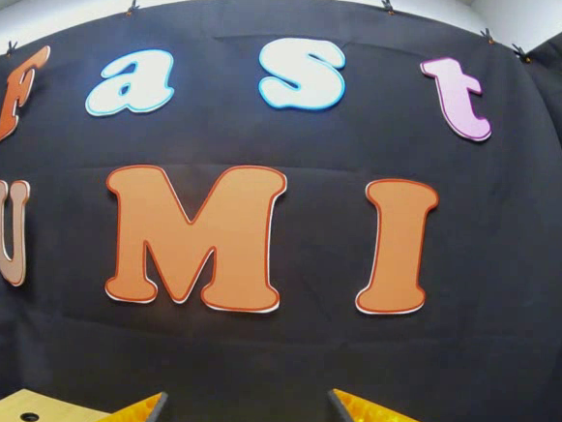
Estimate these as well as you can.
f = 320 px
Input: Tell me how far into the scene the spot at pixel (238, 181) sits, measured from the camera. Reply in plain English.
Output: Its depth is about 60.4 centimetres.
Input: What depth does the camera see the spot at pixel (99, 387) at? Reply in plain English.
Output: Depth: 57.4 centimetres.
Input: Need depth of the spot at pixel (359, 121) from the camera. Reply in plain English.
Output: Roughly 61.1 centimetres from the viewpoint.
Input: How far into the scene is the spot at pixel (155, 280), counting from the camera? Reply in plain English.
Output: I'd say 59.5 centimetres.
